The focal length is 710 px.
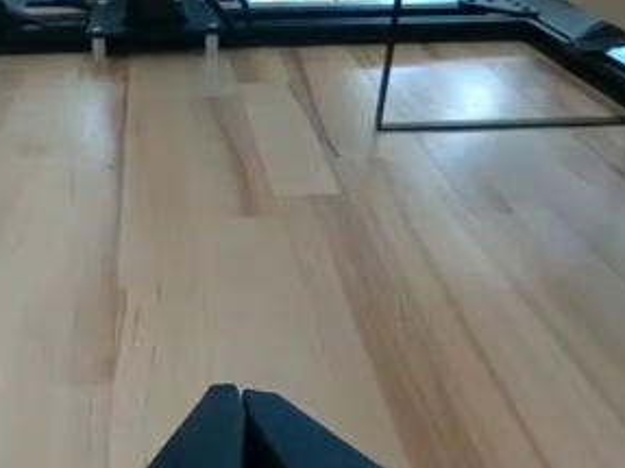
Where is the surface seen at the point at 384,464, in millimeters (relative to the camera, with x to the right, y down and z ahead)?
(26, 87, 269)

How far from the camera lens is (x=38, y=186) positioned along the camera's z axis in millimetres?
437

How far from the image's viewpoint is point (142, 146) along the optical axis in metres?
0.500

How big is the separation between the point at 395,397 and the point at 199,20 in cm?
49.8

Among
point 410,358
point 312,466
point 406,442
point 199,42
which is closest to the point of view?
point 312,466

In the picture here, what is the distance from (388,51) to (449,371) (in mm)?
355

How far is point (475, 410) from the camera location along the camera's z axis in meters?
0.300

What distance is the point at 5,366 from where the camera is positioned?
29.1cm

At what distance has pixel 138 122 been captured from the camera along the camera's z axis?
53.5cm

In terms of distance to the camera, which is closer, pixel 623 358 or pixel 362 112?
pixel 623 358

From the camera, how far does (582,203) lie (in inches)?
18.51

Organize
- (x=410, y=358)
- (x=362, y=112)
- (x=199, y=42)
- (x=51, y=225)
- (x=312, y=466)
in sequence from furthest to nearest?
(x=199, y=42) → (x=362, y=112) → (x=51, y=225) → (x=410, y=358) → (x=312, y=466)

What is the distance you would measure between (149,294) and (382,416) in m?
0.131

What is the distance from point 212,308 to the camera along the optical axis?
13.45 inches

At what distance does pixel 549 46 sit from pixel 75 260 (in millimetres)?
546

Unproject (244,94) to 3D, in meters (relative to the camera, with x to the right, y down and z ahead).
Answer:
(-0.058, -0.115, 0.598)

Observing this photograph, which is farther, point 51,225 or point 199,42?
point 199,42

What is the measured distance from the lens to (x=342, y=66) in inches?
26.71

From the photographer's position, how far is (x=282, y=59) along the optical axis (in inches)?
27.17

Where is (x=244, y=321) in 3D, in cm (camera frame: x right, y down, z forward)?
(-3.3, 4.2, 33.6)

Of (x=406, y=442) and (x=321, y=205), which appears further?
(x=321, y=205)

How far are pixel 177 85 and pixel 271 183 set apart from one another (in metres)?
0.198

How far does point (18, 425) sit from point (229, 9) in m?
0.546
